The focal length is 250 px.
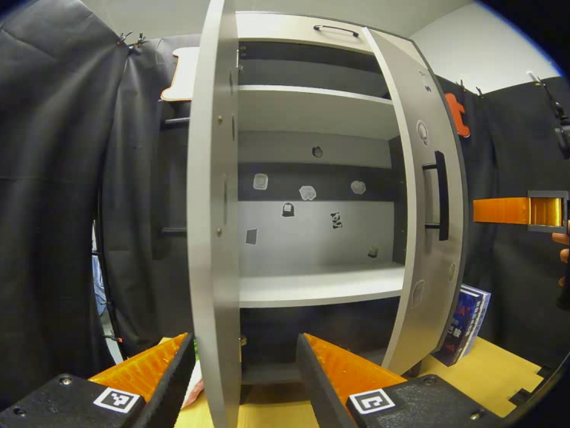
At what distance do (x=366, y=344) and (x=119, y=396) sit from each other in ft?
1.874

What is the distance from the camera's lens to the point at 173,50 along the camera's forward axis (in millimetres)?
689

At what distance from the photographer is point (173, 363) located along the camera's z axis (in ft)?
0.296

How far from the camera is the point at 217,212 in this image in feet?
0.512

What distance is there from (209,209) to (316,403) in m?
0.132

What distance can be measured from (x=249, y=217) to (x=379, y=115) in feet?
1.535

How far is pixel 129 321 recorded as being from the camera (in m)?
0.615

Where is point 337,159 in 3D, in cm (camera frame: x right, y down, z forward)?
(15.9, -18.3, 70.7)

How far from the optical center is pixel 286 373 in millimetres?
378

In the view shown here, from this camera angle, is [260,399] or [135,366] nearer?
[135,366]

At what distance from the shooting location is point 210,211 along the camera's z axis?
0.136 m

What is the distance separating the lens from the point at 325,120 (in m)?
0.594

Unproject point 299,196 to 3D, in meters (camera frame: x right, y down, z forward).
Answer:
(0.041, -0.055, 0.691)

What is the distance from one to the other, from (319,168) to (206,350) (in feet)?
2.092

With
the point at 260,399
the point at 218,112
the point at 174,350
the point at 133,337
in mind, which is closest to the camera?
the point at 174,350

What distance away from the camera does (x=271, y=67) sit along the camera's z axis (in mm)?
555

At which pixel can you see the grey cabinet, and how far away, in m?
[319,288], 0.449 m

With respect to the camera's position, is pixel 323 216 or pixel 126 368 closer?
pixel 126 368
